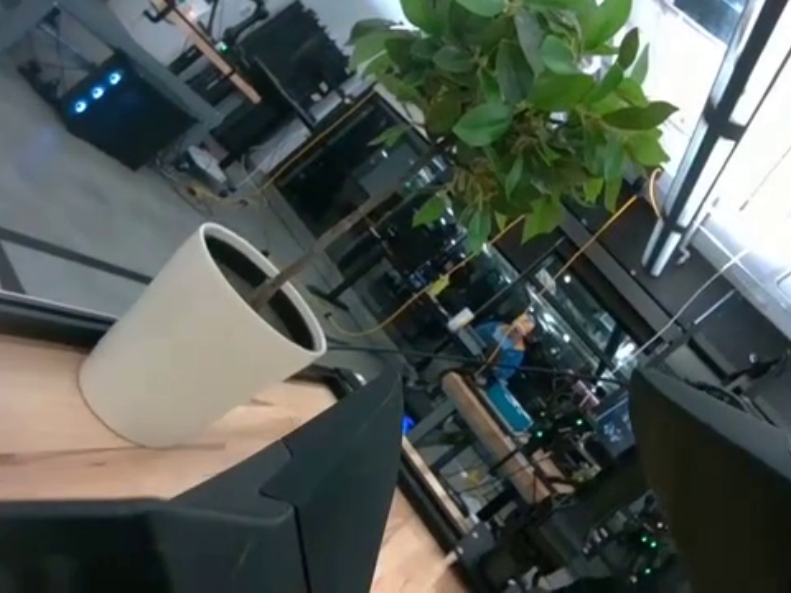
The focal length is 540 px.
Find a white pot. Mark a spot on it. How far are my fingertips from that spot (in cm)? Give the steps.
Where the fingertips would meet: pixel (514, 395), depth ≈ 11.0 cm
White pot: pixel (190, 354), depth ≈ 36.8 cm
Ahead = object depth - fingertip depth = 36.8 - 11.0 = 25.8 cm
Right of the fingertips ≈ -20.1 cm
Down from the fingertips ≈ 1.8 cm
Total distance = √(ahead² + right² + down²) = √(25.8² + (-20.1)² + 1.8²) = 32.8 cm
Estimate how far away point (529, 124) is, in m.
0.360
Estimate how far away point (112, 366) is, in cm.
37.6
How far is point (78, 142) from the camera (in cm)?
300.6
